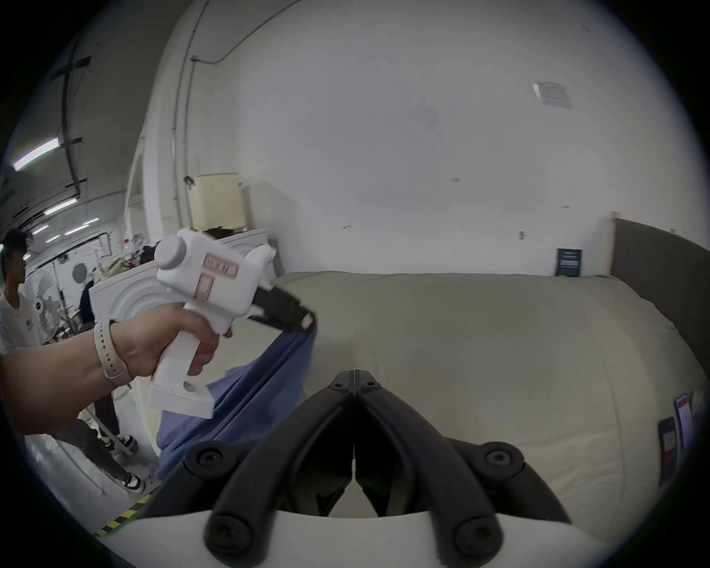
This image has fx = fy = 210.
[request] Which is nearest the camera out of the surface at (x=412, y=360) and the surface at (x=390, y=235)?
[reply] The surface at (x=412, y=360), it seems.
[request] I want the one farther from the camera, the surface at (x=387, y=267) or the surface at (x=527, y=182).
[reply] Farther: the surface at (x=387, y=267)
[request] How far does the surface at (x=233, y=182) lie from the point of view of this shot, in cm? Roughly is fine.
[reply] 129 cm from the camera.
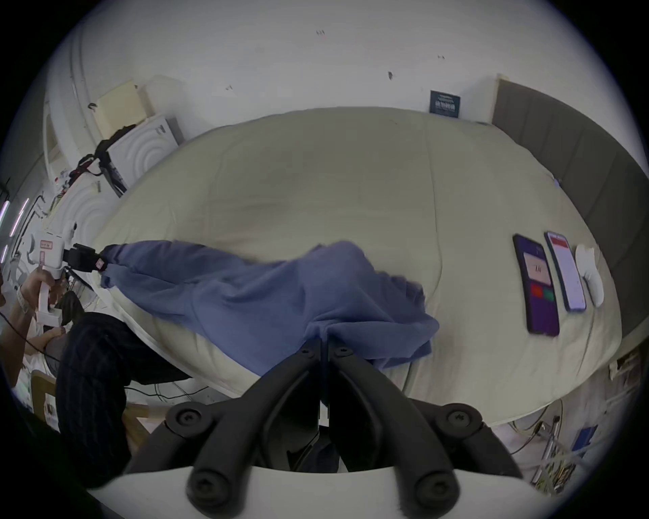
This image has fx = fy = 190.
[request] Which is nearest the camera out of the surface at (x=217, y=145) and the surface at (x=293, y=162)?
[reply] The surface at (x=293, y=162), it seems.
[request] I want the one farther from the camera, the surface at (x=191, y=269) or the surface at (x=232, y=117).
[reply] Farther: the surface at (x=232, y=117)
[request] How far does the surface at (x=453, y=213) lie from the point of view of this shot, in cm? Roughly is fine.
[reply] 25 cm from the camera.
